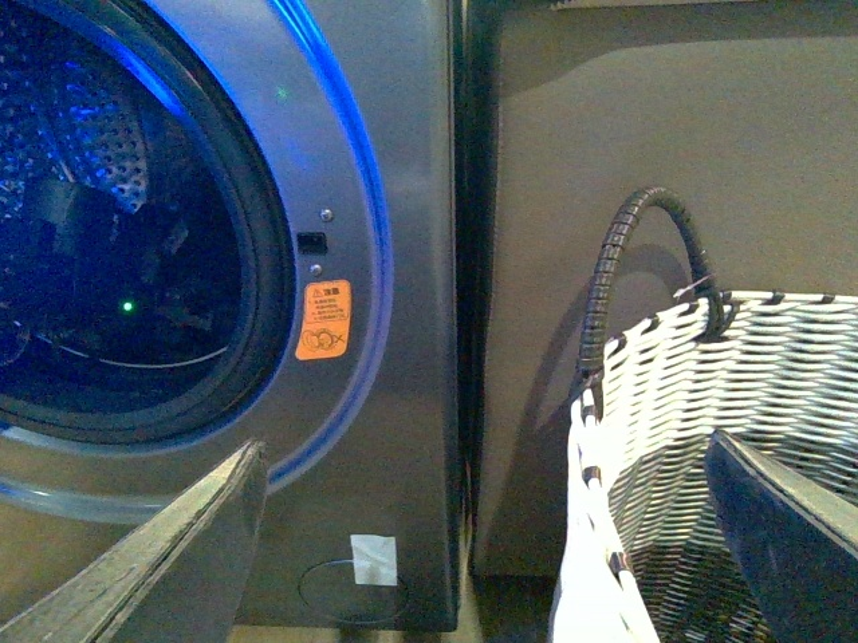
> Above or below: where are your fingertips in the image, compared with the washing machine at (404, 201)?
Below
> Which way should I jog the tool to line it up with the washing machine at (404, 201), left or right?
Left
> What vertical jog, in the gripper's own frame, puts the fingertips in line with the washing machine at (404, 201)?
Down: 22 mm
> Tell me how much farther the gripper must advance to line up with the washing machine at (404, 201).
About 228 mm
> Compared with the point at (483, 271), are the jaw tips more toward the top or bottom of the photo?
Bottom
